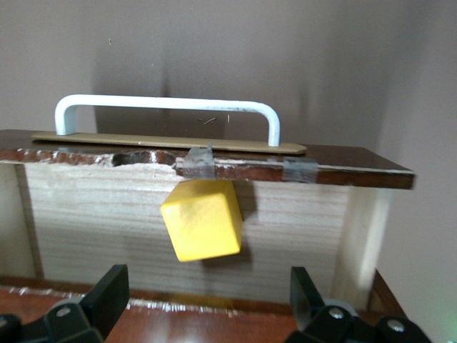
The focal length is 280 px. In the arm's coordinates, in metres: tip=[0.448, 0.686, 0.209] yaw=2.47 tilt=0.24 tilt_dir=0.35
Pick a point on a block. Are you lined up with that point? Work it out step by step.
Block: at (201, 219)
Going straight down, the gripper lands at: (222, 235)
Error right in the image ≈ -0.015 m
Error up in the image ≈ 0.012 m
Image right, in the arm's axes = (cos(yaw), sin(yaw)) = (cos(2.47), sin(2.47)) = (-0.783, 0.622)
Image up, in the arm's axes = (-sin(yaw), cos(yaw)) = (-0.622, -0.783)
Move = error right × image right + error up × image up = -0.015 × (-0.783, 0.622) + 0.012 × (-0.622, -0.783) = (0.004, -0.019) m
Target = tip + move = (0.448, 0.686) + (0.004, -0.019) = (0.452, 0.667) m
Distance to move = √(0.004² + (-0.019)²) = 0.019 m
Lined up (within 0.02 m)? 0.019 < 0.02, so yes
